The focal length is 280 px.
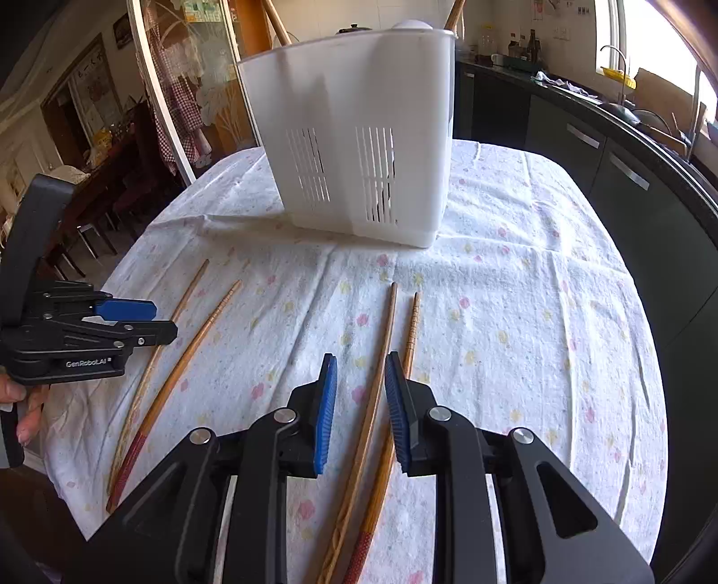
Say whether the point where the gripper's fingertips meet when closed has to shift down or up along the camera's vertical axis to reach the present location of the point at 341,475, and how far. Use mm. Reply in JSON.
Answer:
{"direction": "down", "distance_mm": 53}

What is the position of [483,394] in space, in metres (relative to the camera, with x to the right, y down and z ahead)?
(0.070, 0.054, 0.135)

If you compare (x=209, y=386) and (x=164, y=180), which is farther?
(x=164, y=180)

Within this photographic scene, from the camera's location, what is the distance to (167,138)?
760 mm

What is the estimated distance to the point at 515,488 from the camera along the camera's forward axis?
49 millimetres

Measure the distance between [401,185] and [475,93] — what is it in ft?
4.661

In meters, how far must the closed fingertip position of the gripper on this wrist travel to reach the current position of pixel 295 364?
0.050

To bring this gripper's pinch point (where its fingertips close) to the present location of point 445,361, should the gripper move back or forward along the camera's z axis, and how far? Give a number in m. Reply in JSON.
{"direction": "forward", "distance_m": 0.022}

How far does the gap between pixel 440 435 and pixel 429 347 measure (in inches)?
3.60

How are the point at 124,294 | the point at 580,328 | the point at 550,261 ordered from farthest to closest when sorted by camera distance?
the point at 124,294, the point at 550,261, the point at 580,328

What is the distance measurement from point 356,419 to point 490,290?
0.123 m

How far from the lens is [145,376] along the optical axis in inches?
6.36

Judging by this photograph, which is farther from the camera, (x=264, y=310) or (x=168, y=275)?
(x=168, y=275)

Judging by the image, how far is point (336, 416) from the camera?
0.456 ft

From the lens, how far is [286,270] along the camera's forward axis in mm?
211

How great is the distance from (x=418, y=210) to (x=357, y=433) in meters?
0.145

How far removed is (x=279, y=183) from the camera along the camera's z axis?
210mm

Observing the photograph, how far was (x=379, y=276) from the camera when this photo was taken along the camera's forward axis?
19.5 centimetres

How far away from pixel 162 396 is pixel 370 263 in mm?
182

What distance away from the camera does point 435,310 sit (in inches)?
6.83

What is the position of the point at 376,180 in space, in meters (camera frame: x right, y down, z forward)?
(0.013, -0.078, 0.174)

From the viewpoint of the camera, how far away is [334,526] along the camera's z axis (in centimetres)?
10.1

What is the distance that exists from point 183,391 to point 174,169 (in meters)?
1.501

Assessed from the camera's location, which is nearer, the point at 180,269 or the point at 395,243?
the point at 395,243

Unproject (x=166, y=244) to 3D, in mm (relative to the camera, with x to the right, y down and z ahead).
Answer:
(-229, -63, 273)

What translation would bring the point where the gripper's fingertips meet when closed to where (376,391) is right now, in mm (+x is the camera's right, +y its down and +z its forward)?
(9, 15, 14)

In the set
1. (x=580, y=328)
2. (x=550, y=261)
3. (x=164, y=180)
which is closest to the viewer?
(x=580, y=328)
